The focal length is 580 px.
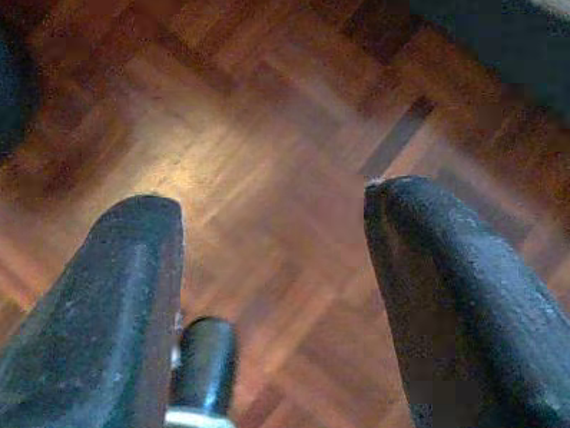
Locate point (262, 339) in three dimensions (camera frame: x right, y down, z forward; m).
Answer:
(-0.026, 0.139, 0.651)

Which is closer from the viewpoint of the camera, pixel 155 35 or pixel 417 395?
pixel 417 395

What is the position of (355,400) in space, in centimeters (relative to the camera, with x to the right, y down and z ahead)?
(7.7, 20.3, 64.9)

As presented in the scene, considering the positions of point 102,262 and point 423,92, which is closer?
point 102,262

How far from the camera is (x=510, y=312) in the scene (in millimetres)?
62

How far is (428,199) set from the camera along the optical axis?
0.274ft

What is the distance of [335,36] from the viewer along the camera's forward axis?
2.109 ft

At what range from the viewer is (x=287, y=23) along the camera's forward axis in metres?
0.645

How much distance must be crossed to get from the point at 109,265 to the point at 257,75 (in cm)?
60.2

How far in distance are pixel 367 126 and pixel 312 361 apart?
0.268 meters

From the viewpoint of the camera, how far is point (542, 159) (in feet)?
2.089

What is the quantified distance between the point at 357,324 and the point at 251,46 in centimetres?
33.5

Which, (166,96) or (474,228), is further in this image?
(166,96)

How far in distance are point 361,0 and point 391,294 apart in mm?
605

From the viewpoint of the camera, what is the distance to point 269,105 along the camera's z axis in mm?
648

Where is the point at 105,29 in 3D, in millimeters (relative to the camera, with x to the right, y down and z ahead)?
(-209, -214, 645)

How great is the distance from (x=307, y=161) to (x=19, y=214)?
33.4 cm

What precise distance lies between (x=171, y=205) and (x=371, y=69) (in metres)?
0.588

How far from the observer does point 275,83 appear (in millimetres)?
647

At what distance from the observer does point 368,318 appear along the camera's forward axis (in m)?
0.648

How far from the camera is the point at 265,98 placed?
0.648 metres
